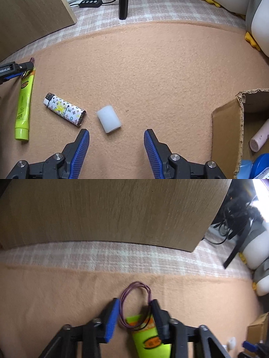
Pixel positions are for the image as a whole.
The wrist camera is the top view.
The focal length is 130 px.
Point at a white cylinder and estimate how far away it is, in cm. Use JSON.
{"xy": [108, 119], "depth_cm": 14.9}
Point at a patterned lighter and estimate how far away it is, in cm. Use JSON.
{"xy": [65, 109], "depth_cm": 17.3}
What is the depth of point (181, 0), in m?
0.192
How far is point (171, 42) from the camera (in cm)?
16.7
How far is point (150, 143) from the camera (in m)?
0.097
